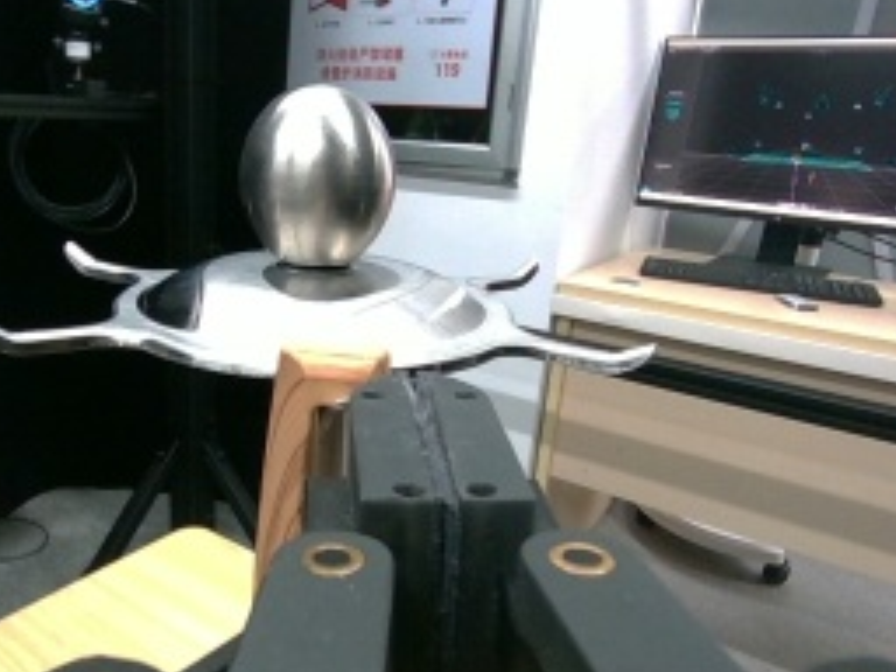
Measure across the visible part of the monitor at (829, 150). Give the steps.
Real size ≈ 35.8 cm
Edges: (829, 36), (829, 229)
Size in pixels = 229 - 36 = 193 px
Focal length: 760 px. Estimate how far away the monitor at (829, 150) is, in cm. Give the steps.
Depth = focal length * real size / size in pixels = 760 * 35.8 / 193 = 141.0 cm
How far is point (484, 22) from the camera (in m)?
1.41
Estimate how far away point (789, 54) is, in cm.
146.3
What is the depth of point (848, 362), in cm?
115.2
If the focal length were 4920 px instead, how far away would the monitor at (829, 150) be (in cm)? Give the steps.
Depth = focal length * real size / size in pixels = 4920 * 35.8 / 193 = 912.6 cm
